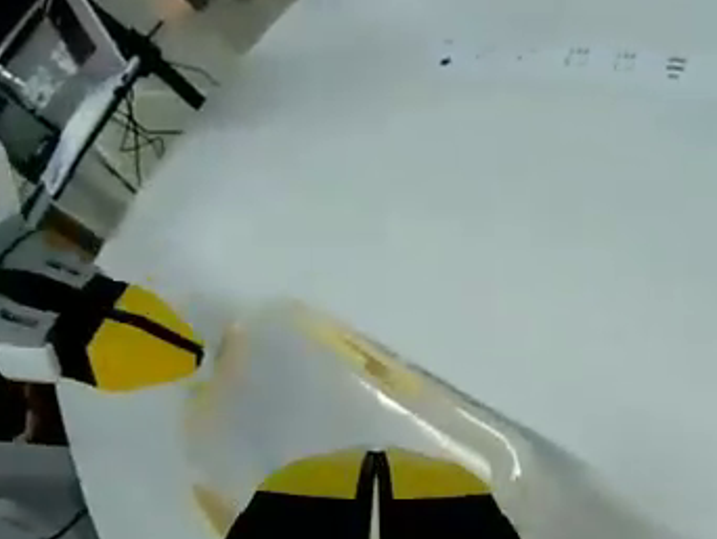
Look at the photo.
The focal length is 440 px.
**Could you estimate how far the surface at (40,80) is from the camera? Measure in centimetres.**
approximately 385.5 cm

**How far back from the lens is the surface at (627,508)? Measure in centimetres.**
approximately 15.1 cm

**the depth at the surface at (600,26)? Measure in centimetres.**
approximately 29.1 cm

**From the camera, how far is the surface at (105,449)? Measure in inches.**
approximately 15.4 in

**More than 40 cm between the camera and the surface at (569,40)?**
no

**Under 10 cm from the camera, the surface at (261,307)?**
no

